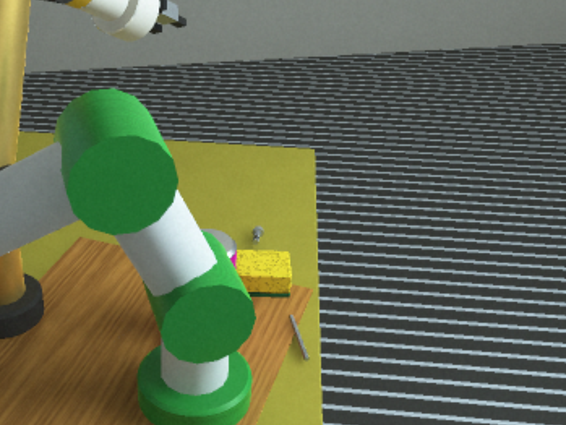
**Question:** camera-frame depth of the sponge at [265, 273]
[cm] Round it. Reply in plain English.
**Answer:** Measured from the camera, the sponge at [265, 273] is 96 cm away.

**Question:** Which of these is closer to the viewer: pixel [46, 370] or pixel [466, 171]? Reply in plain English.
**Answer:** Between pixel [46, 370] and pixel [466, 171], the lens is nearest to pixel [46, 370].

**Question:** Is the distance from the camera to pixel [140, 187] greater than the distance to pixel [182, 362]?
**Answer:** No

